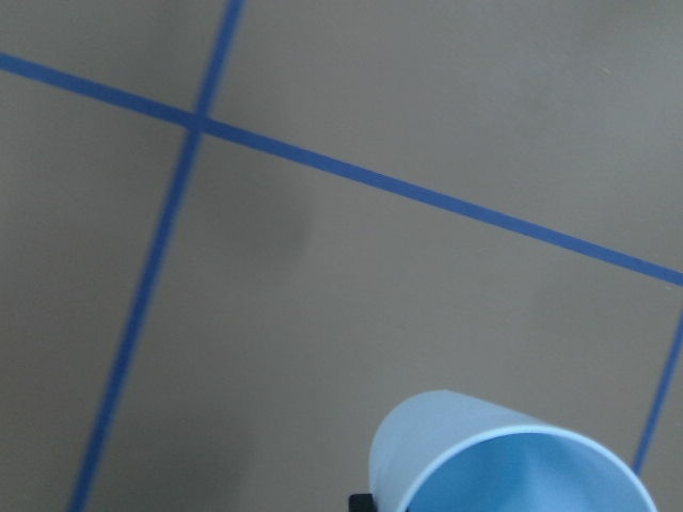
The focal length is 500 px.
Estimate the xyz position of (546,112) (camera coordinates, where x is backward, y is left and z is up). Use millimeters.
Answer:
(-365, -152, 108)

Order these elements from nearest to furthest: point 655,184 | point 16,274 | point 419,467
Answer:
point 419,467
point 16,274
point 655,184

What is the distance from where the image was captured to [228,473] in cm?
33.6

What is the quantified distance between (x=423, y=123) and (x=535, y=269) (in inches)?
5.40

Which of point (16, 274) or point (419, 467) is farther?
point (16, 274)

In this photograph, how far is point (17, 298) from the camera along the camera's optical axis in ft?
1.01

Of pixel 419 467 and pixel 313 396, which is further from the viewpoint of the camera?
pixel 313 396

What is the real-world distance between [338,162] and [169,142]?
0.364ft

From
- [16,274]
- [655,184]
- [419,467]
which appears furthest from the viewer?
[655,184]

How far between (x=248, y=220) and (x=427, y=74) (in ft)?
0.53

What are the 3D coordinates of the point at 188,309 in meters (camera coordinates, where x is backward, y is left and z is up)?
(-0.326, 0.101, -0.034)

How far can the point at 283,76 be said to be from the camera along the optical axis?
0.33 meters

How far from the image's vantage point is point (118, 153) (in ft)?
1.03

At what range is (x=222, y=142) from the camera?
0.32 meters

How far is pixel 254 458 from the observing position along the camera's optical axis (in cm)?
33.9

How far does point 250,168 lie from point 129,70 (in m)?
0.10

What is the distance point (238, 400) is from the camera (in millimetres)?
335

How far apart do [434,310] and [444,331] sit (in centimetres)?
1.7

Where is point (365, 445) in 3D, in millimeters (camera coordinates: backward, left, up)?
(-353, -17, -133)

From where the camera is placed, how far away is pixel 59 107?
30.5cm

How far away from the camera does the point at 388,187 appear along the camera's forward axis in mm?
346

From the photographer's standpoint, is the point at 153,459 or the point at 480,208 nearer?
the point at 153,459

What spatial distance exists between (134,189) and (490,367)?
0.911 ft
